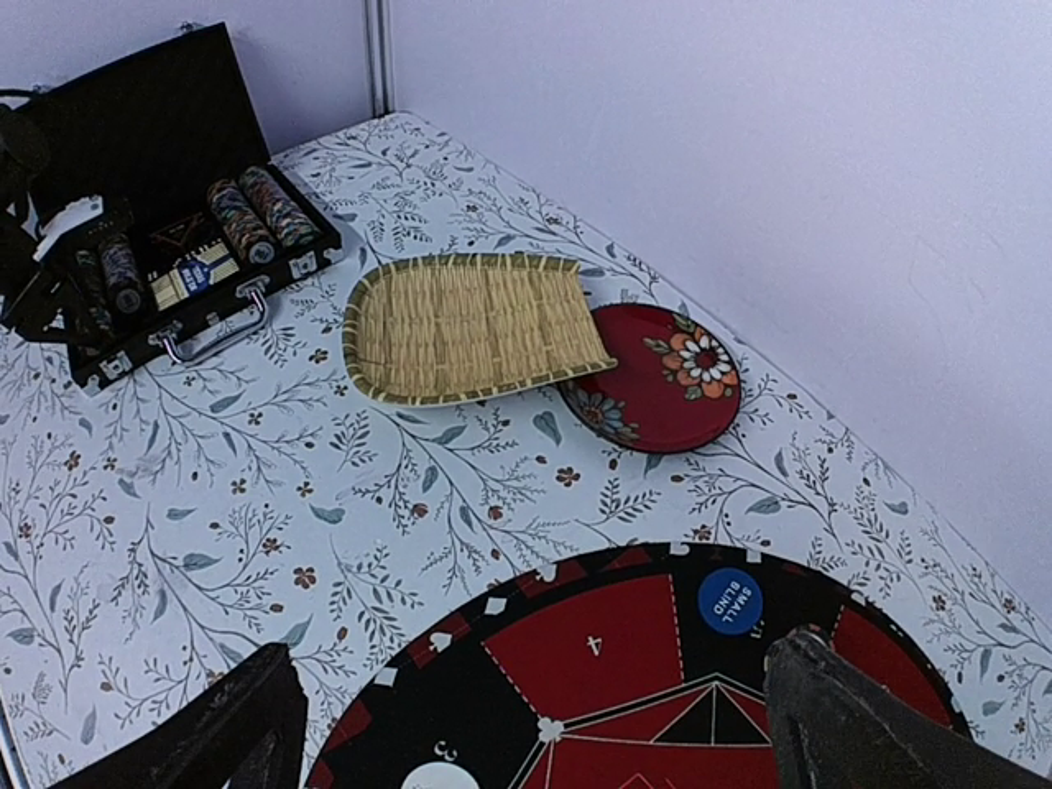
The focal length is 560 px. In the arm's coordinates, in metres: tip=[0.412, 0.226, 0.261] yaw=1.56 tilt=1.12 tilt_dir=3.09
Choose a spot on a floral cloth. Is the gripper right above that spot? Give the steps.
Floral cloth: pixel (203, 513)
Spot straight below the gripper: (502, 743)
Offset right in the image ≈ -0.226 m
Offset up in the image ≈ 0.141 m
Image right, in the arm's axes = (cos(yaw), sin(yaw)) = (cos(1.56), sin(1.56)) = (0.011, 1.000)
Image up, in the arm's axes = (-sin(yaw), cos(yaw)) = (-1.000, 0.011)
Move = offset right * image right + offset up * image up = -0.226 * (0.011, 1.000) + 0.141 * (-1.000, 0.011) = (-0.143, -0.224) m
New position = tip + move = (0.412, 0.226) + (-0.143, -0.224) = (0.269, 0.002) m
Distance to move = sqrt((-0.143)^2 + (-0.224)^2) = 0.266 m
Lined up (within 0.02 m)? 0.266 >= 0.02, so no
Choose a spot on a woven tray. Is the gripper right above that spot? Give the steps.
Woven tray: pixel (439, 327)
Spot straight below the gripper: (502, 743)
Offset right in the image ≈ -0.059 m
Offset up in the image ≈ 0.325 m
Image right, in the arm's axes = (cos(yaw), sin(yaw)) = (cos(1.56), sin(1.56)) = (0.011, 1.000)
Image up, in the arm's axes = (-sin(yaw), cos(yaw)) = (-1.000, 0.011)
Move = offset right * image right + offset up * image up = -0.059 * (0.011, 1.000) + 0.325 * (-1.000, 0.011) = (-0.326, -0.055) m
New position = tip + move = (0.412, 0.226) + (-0.326, -0.055) = (0.086, 0.171) m
Distance to move = sqrt((-0.326)^2 + (-0.055)^2) = 0.331 m
Lined up (within 0.02 m)? 0.331 >= 0.02, so no
